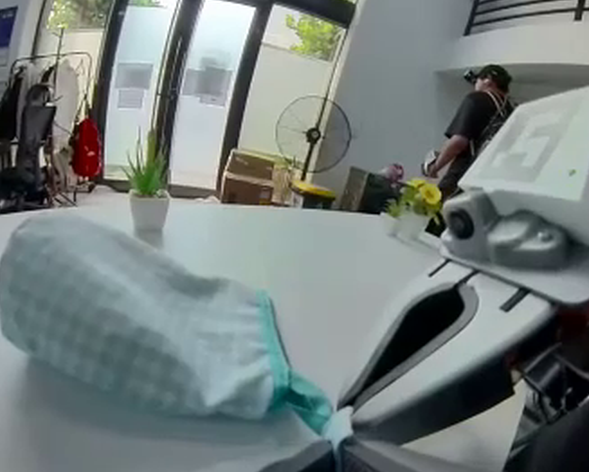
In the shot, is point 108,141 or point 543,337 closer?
point 543,337

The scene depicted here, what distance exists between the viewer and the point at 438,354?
0.299 ft

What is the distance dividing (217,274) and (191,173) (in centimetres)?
316.0

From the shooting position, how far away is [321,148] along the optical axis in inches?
117.61

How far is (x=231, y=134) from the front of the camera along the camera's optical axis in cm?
304.6

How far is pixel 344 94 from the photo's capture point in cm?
284.1

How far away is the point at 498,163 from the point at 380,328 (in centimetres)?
10.7

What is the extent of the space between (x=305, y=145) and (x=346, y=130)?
0.468 m

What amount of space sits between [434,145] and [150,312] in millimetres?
3632

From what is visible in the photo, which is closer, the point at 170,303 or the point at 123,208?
the point at 170,303

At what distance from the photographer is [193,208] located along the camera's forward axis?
1.632ft

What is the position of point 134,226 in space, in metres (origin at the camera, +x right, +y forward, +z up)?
(-0.215, 0.352, 0.021)

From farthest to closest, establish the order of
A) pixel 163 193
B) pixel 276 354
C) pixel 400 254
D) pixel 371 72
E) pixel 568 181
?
1. pixel 371 72
2. pixel 400 254
3. pixel 163 193
4. pixel 276 354
5. pixel 568 181

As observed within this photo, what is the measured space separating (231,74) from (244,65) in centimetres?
16.0

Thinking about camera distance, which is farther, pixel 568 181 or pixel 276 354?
pixel 276 354

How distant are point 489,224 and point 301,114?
3.089m

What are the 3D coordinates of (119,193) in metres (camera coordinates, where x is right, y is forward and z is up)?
(-1.938, 2.901, 0.544)

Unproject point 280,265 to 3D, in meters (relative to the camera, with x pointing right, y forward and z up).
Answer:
(-0.018, 0.342, -0.037)

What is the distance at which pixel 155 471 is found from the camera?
0.094 meters

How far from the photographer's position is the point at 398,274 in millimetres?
410

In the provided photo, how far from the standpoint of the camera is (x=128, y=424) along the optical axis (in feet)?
0.378

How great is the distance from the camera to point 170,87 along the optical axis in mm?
2787

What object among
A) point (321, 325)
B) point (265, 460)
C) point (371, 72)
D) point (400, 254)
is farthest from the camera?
point (371, 72)
